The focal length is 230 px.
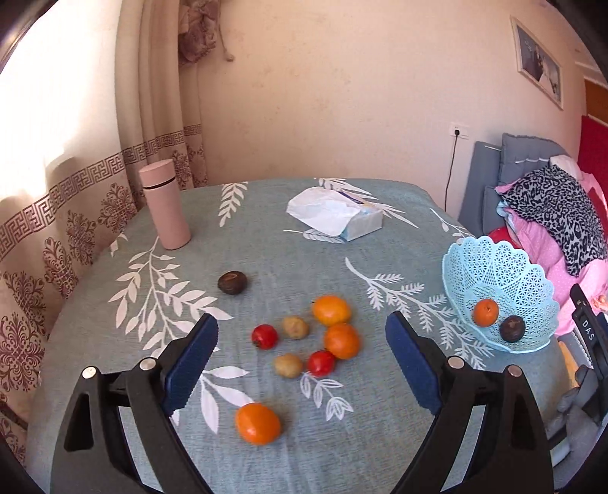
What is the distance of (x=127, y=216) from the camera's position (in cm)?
49.8

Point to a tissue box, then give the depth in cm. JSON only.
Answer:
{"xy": [338, 215], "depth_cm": 39.0}

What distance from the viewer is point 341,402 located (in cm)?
19.4

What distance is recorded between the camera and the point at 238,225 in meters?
0.450

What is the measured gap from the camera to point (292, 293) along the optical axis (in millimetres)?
315

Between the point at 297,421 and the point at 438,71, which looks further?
the point at 438,71

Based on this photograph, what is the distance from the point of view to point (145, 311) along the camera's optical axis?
0.898ft

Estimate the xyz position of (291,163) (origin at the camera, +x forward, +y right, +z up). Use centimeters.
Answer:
(119.5, -5.5, 46.5)

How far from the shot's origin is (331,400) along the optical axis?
0.644 feet

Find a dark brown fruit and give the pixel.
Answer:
(512, 329)

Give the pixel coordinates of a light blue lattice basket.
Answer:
(505,274)

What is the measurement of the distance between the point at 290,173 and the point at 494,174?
4.631 ft

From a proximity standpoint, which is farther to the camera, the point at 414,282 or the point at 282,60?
the point at 282,60

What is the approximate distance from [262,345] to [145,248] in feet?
1.081

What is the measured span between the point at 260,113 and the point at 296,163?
13.18 inches

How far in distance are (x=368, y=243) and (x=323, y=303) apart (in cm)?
18.0

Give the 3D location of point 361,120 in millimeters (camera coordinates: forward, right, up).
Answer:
(1085, 323, 698)

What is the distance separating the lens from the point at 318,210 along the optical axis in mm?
407

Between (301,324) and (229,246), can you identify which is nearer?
(301,324)

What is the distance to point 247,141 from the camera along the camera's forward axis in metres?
1.101

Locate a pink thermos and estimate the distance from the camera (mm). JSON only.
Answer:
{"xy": [164, 205], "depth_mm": 350}
